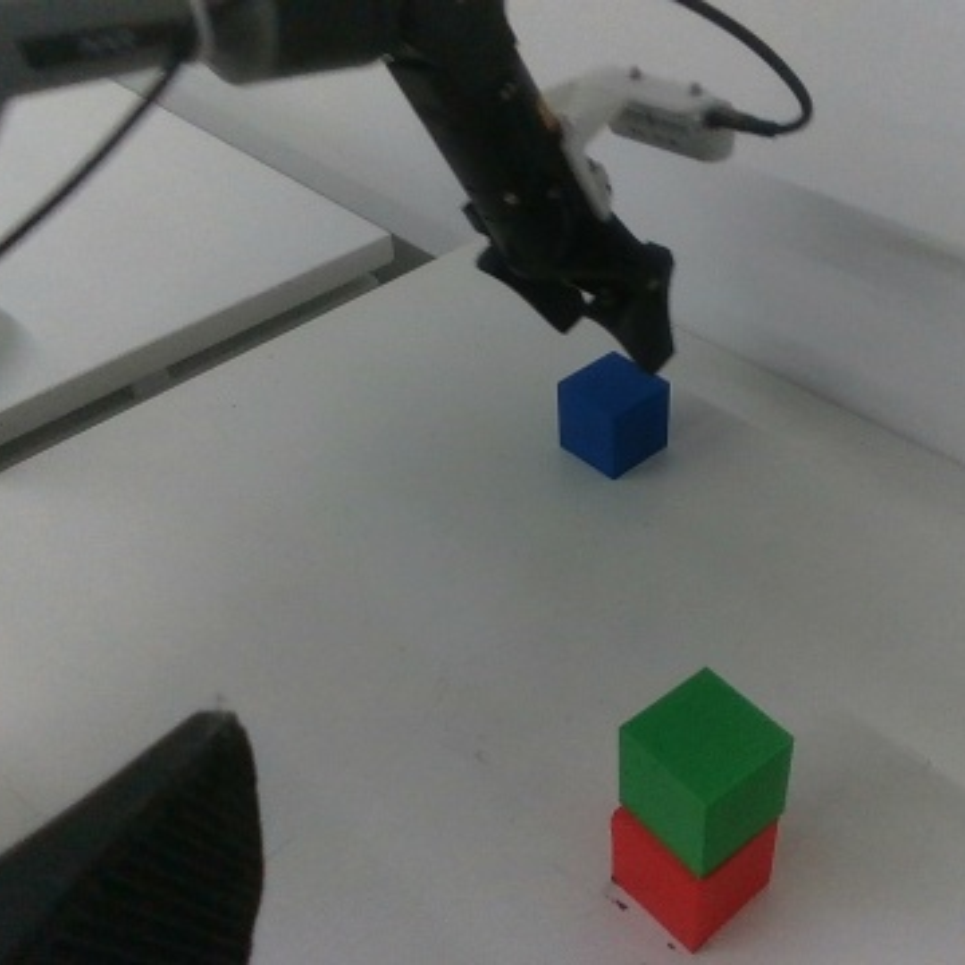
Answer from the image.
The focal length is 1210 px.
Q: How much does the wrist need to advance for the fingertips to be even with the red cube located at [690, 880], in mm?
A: ~307 mm
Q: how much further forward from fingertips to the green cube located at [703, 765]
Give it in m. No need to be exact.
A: ~0.30 m
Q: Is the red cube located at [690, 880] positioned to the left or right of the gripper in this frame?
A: right
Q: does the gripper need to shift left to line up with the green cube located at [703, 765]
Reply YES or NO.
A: NO
